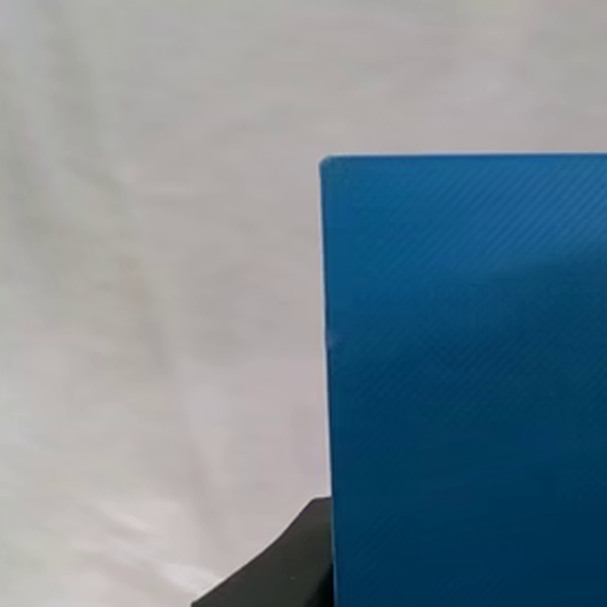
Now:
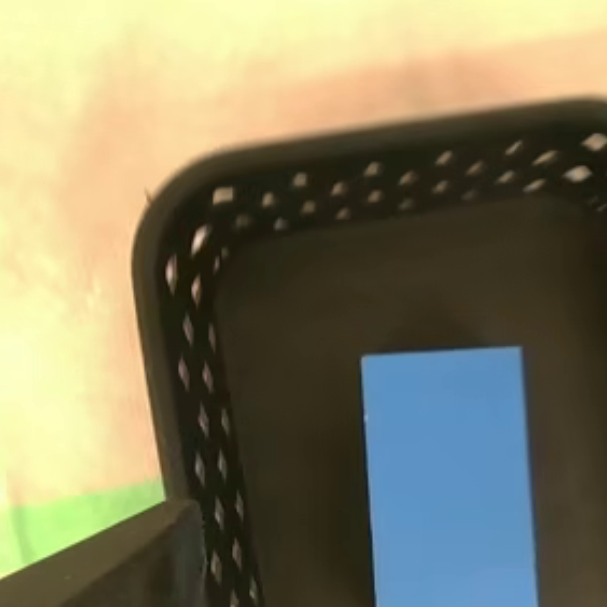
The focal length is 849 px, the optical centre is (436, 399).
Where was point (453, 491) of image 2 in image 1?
out of view
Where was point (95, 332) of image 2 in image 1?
hidden
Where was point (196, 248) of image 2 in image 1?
hidden
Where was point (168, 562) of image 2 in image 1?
on the gripper
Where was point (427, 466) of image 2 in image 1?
out of view
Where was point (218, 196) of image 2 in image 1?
out of view
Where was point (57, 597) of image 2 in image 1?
on the gripper
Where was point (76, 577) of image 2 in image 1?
on the gripper
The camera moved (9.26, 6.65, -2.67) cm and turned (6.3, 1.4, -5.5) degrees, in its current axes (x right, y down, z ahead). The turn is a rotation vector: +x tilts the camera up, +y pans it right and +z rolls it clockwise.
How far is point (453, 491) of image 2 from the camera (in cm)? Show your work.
Same point in image 1: out of view, so can't triangulate
Depth by eye ≈ 21.0 cm
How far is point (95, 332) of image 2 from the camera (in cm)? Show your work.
Same point in image 1: hidden, so can't triangulate
Depth by eye ≈ 24.3 cm
